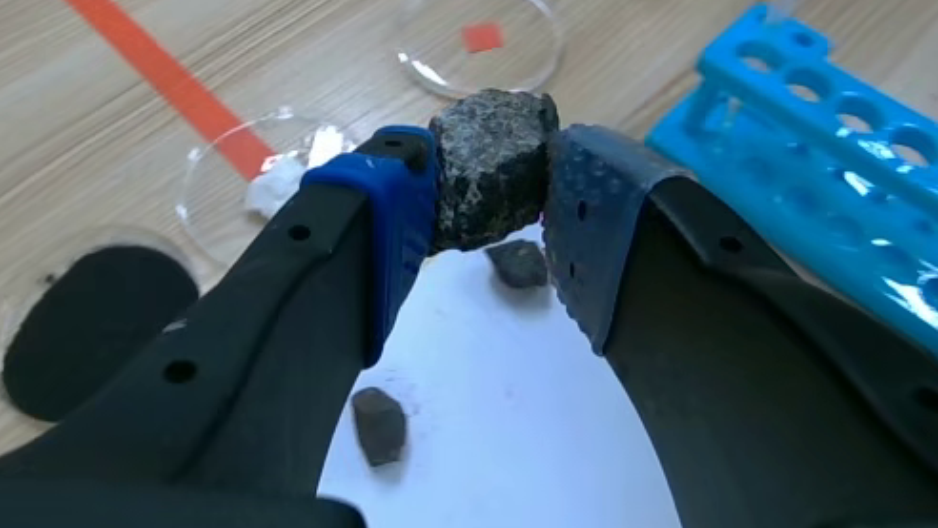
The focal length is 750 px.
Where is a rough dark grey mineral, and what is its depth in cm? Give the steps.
Location: (490, 134)
Endpoints: (492, 90), (497, 240)
Size in the image = √((497 − 492)² + (240 − 90)²) = 150 px
Physical size ≈ 3.0 cm
Distance from the camera = focal length × physical size / size in the image = 750 × 3.0 / 150 = 15.0 cm
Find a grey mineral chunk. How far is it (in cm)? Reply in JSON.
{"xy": [521, 267], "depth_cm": 31.4}
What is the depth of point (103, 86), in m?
0.400
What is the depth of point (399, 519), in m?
0.270
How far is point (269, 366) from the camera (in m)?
0.082
